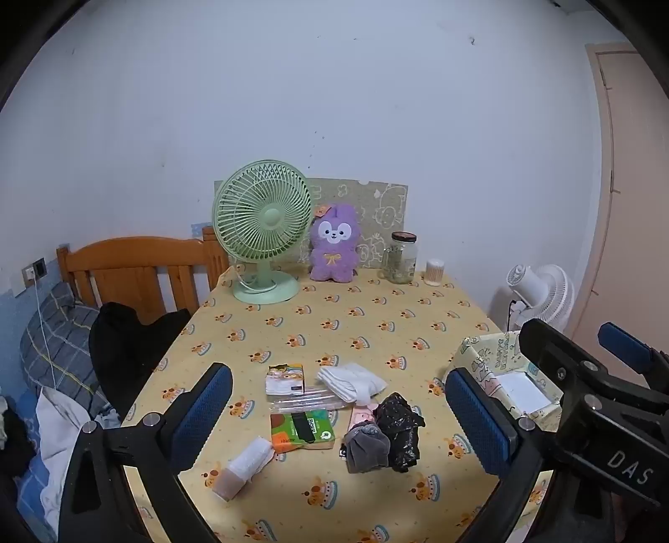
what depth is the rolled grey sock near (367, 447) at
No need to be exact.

229 millimetres.

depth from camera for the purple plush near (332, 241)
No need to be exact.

688 millimetres.

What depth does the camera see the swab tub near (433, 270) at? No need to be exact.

723 millimetres.

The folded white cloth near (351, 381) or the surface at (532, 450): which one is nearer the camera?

The surface at (532, 450).

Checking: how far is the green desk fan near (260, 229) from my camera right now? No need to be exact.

474 millimetres.

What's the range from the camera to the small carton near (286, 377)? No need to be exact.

322 millimetres.

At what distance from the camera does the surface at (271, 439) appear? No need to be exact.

252 millimetres.

